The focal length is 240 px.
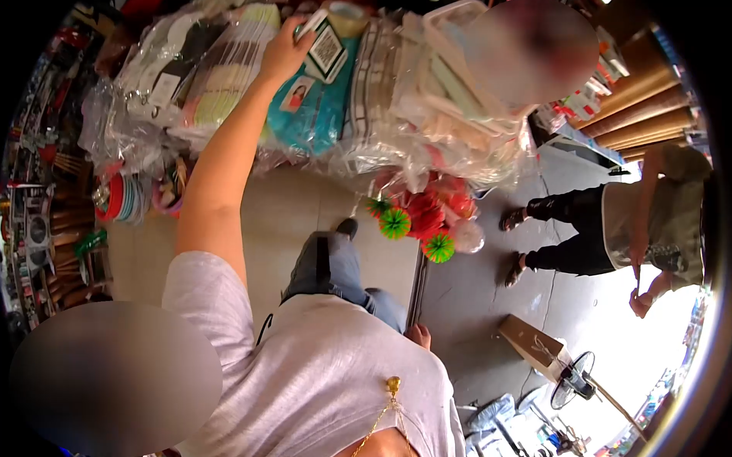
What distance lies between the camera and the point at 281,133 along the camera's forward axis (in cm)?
39.4

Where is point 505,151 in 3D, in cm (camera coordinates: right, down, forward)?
(30.8, -17.0, 43.7)

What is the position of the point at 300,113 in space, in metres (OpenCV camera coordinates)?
(-0.119, -0.212, 0.386)

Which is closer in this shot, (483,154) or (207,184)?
(207,184)

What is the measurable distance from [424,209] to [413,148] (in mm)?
233

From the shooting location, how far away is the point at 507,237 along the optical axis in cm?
128.1

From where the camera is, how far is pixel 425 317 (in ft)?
4.341

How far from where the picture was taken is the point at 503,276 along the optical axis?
129.2 centimetres

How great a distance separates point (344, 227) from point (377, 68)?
972 millimetres

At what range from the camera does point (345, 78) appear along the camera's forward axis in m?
0.408

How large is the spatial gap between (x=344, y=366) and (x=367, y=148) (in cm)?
37.7

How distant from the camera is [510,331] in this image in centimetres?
119.8

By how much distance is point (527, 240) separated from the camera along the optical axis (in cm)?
128.8

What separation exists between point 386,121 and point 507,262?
1289mm

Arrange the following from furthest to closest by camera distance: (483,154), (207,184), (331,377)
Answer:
(483,154) > (207,184) > (331,377)

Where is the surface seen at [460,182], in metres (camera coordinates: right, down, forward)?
(0.253, -0.123, 0.591)

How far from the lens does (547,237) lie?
51.17 inches

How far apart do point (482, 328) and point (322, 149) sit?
4.805ft

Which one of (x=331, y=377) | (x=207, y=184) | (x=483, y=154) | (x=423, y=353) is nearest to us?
(x=331, y=377)

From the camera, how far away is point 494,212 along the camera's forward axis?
1.278m

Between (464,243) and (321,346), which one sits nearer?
(321,346)

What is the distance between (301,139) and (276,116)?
6.7 cm

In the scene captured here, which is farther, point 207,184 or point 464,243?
point 464,243
